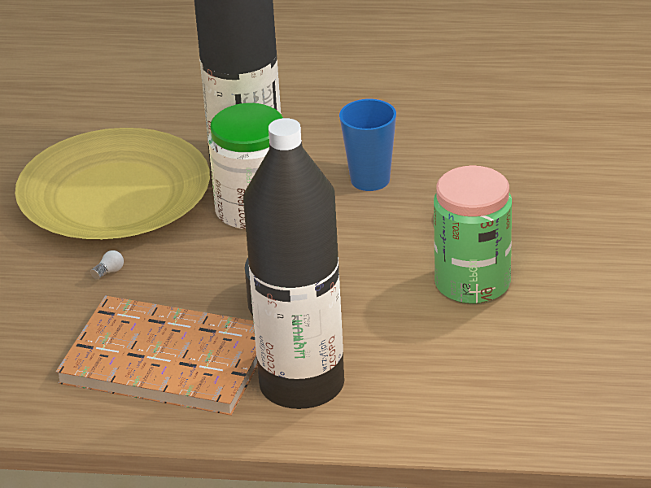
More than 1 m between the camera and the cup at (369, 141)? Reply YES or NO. YES
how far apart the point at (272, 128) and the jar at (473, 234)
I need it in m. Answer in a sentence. The segment joining the point at (272, 128) and the jar at (473, 234) has a length of 0.3 m.
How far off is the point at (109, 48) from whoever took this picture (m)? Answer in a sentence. Relative to the camera, the point at (109, 48) sits at a depth of 2.6 m.
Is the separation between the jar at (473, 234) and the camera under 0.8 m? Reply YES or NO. NO
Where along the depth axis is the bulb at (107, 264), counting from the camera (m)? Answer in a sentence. The photo places the bulb at (107, 264) at a depth of 2.2 m.
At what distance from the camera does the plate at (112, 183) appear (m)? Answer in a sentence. The z-distance from the camera to the plate at (112, 183) is 2.3 m.
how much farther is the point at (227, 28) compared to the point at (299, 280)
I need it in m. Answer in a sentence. The difference in camera distance, the point at (227, 28) minus the point at (299, 280), is 0.3 m.
